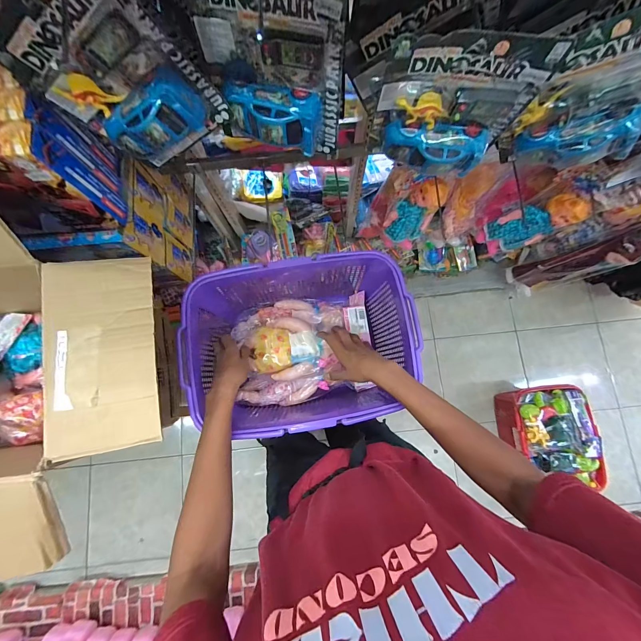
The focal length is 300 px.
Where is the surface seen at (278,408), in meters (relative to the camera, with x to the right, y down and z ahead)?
(-0.091, 0.192, 0.653)

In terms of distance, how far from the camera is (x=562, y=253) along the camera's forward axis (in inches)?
40.40

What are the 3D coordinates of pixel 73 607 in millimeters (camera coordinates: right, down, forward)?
(-971, 1129, 1177)

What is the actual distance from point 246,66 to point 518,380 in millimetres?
1596

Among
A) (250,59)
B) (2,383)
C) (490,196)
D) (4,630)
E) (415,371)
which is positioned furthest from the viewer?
(4,630)

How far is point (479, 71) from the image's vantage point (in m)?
0.364

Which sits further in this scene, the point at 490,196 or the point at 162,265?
the point at 490,196

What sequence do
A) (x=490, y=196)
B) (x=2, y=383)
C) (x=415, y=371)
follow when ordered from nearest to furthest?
(x=415, y=371)
(x=2, y=383)
(x=490, y=196)

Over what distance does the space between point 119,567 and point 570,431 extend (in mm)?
1922

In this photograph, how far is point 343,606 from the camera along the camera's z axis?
190mm

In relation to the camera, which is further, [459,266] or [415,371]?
[459,266]

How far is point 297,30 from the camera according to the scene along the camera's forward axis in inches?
14.34

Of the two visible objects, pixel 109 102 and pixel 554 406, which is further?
pixel 554 406

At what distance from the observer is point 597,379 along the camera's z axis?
55.44 inches

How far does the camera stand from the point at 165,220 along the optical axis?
762mm

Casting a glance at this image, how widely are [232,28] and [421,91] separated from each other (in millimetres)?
257

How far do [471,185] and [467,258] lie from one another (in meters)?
0.500

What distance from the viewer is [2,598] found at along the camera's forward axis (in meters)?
1.233

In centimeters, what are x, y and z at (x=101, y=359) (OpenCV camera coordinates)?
(-28.3, 5.1, 38.6)

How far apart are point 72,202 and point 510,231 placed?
1110mm

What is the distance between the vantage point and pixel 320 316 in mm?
679

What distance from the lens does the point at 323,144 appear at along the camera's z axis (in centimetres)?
50.2

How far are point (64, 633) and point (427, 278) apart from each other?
1.979 meters
